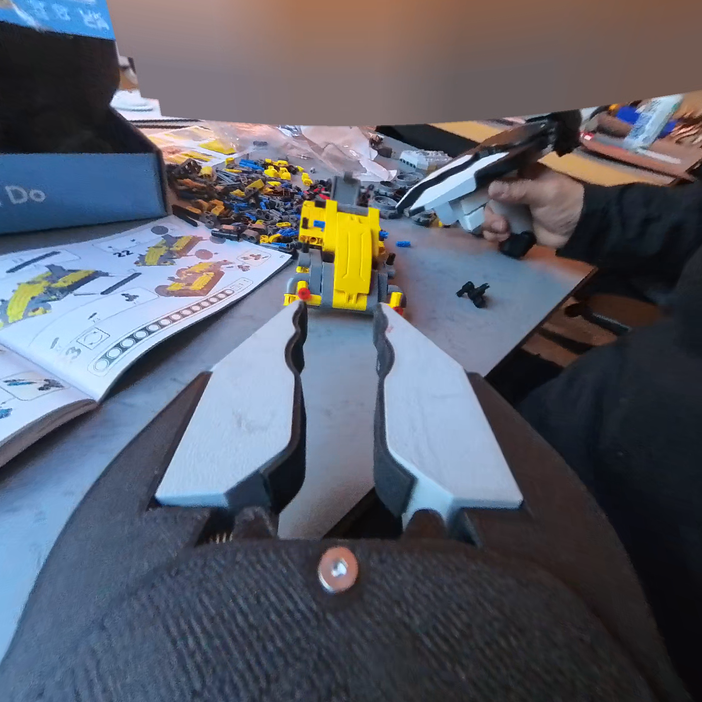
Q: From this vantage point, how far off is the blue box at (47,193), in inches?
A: about 9.0 in
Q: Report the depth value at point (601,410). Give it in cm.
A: about 21.0 cm
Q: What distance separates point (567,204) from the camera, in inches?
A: about 13.6 in
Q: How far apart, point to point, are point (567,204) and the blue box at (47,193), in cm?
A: about 45.9 cm
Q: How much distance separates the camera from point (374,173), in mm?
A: about 436 mm
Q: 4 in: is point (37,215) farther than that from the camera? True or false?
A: true
